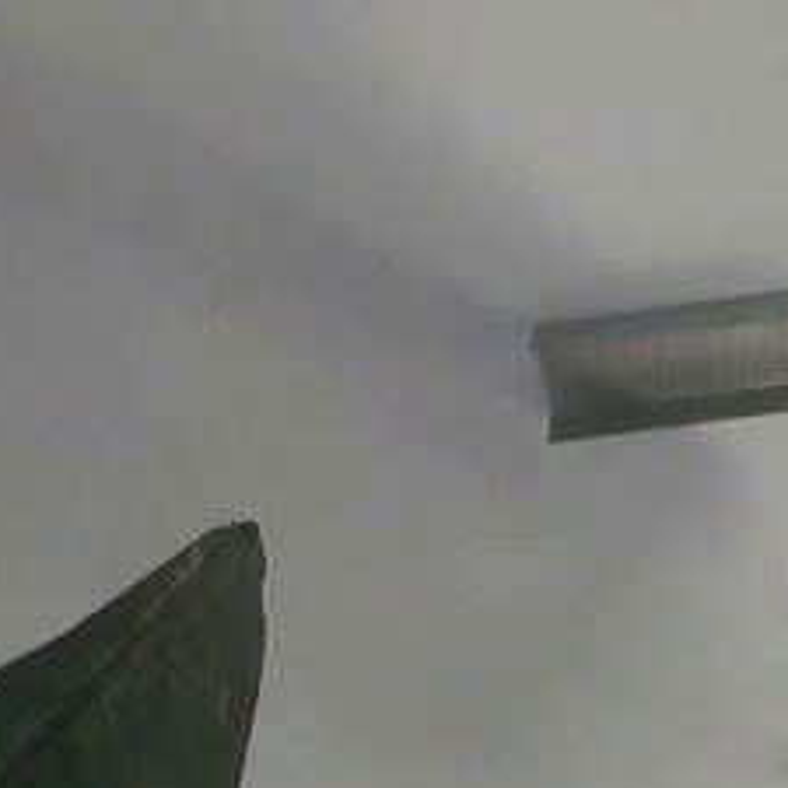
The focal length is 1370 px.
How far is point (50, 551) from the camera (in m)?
0.191
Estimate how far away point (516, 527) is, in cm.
18.5
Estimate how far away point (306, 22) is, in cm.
16.1
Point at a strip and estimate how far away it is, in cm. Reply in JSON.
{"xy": [688, 362], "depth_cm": 17.4}
